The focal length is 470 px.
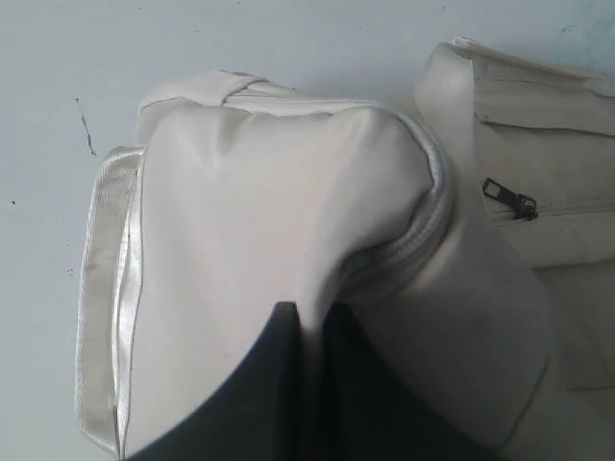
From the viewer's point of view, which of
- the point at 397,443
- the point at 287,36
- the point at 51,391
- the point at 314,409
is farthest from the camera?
the point at 287,36

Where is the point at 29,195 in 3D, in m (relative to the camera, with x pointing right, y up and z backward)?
(-0.167, 0.008, -0.288)

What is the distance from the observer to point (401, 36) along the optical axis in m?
0.36

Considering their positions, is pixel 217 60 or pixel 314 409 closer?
pixel 314 409

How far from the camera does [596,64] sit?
38.5cm

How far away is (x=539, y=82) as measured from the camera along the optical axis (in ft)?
1.12

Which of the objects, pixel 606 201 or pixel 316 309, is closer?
pixel 316 309

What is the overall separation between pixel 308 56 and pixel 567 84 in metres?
0.19

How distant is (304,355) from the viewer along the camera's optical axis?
4.01 inches

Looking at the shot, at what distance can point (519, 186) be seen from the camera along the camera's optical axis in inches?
12.31

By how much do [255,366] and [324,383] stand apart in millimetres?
22

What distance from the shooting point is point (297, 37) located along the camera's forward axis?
351 mm

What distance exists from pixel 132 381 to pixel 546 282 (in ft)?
0.79

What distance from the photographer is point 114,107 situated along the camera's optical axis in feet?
1.03

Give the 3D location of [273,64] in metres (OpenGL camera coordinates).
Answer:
(-0.023, 0.104, -0.341)

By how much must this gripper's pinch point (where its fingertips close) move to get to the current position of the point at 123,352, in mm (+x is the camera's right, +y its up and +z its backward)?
(-100, -46, -139)

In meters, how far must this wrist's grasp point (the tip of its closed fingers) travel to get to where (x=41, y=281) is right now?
0.22

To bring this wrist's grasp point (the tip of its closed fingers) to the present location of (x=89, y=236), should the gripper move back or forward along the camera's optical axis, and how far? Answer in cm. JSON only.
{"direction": "forward", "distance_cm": 16.1}

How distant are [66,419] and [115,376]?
0.103ft

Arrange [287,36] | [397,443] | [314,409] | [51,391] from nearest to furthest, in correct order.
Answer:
[397,443] < [314,409] < [51,391] < [287,36]

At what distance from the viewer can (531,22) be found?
0.39 meters

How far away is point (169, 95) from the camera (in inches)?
12.48

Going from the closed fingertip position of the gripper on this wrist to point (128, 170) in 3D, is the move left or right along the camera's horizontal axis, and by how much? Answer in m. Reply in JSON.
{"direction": "left", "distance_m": 0.111}

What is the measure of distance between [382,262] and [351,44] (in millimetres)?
275

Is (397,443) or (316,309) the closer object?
(397,443)

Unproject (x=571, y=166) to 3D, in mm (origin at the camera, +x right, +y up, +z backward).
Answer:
(177, 28, -319)

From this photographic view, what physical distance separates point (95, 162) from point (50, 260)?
6.5cm
